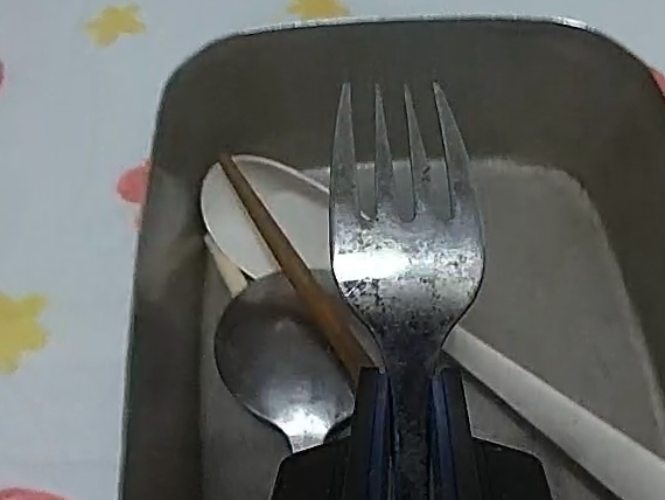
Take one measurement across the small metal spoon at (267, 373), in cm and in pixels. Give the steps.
True size ~ 2.5 cm
Endpoints: (233, 395), (322, 339)
Apparent size = sqrt((322 - 233)**2 + (395 - 339)**2) = 105 px
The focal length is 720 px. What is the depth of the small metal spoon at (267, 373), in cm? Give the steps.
Distance from the camera = focal length * true size / apparent size = 720 * 2.5 / 105 = 17.1 cm
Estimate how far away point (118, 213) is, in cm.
20.7
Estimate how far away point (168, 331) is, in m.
0.146
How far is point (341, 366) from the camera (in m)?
0.161
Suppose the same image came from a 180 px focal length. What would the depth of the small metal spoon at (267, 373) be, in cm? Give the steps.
Distance from the camera = focal length * true size / apparent size = 180 * 2.5 / 105 = 4.3 cm
